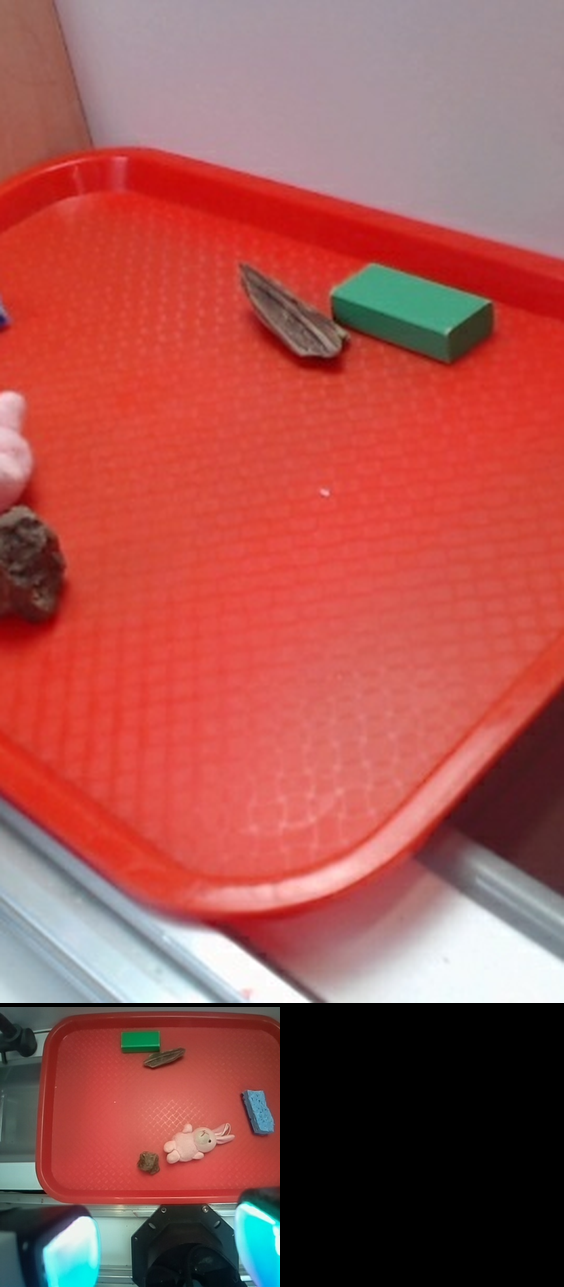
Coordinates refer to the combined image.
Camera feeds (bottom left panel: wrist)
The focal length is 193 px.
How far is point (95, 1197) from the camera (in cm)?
26.8
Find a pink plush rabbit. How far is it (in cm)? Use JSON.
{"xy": [192, 1144], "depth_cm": 26.8}
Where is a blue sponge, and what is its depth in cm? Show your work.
Location: (258, 1111)
Edge pixels: (251, 1090), (266, 1134)
Size in pixels = sqrt((266 - 251)^2 + (1134 - 1090)^2) = 46 px
Actual size: about 6.8 cm
Depth = focal length * actual size / size in pixels = 193 * 6.8 / 46 = 28.5 cm
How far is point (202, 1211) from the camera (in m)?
0.268
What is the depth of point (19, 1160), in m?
0.284
